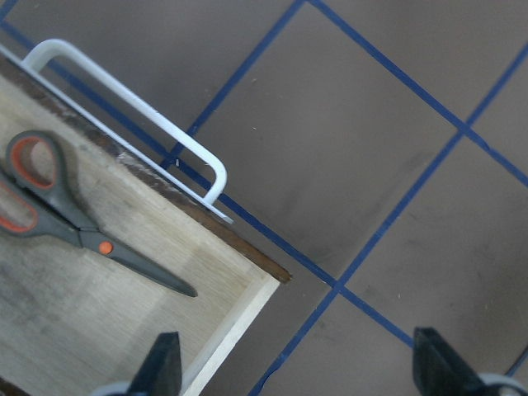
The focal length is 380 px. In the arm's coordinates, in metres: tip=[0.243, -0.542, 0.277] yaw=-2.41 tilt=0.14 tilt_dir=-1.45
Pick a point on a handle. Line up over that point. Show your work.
Handle: pixel (50, 49)
Spot straight below the gripper: (271, 282)
Error right in the picture: about -0.151 m
Error up in the picture: about 0.169 m
Picture right, in the arm's axes = (cos(yaw), sin(yaw)) = (cos(-2.41), sin(-2.41)) = (-0.744, -0.668)
Picture up, in the arm's axes = (-sin(yaw), cos(yaw)) = (0.668, -0.744)
Move = error right * picture right + error up * picture up = -0.151 * (-0.744, -0.668) + 0.169 * (0.668, -0.744) = (0.225, -0.025) m
Goal = tip + move = (0.243, -0.542) + (0.225, -0.025) = (0.468, -0.567) m
Distance to move = sqrt(0.225^2 + (-0.025)^2) = 0.226 m
Lined up to begin with (within 0.02 m)? 0.226 >= 0.02, so no
